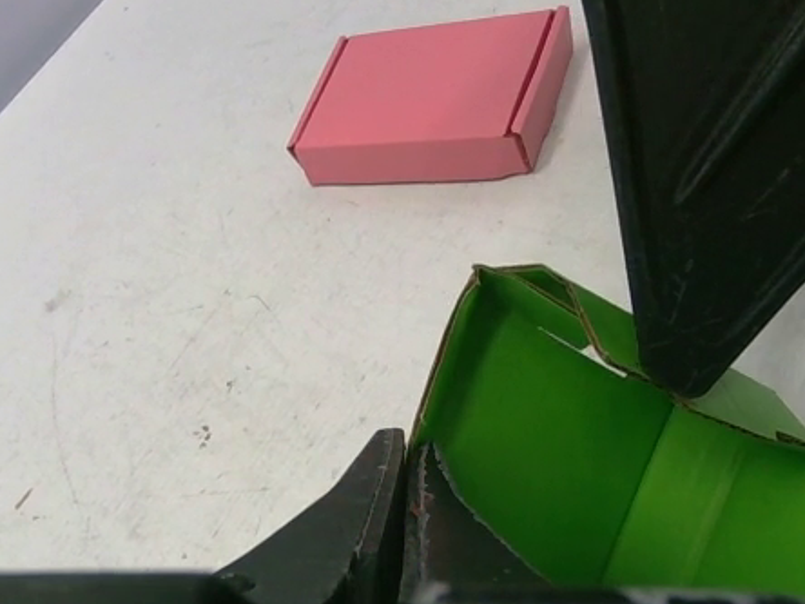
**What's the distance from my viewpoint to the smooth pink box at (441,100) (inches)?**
Roughly 13.1 inches.

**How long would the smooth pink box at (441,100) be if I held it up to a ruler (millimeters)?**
Around 135 millimeters long.

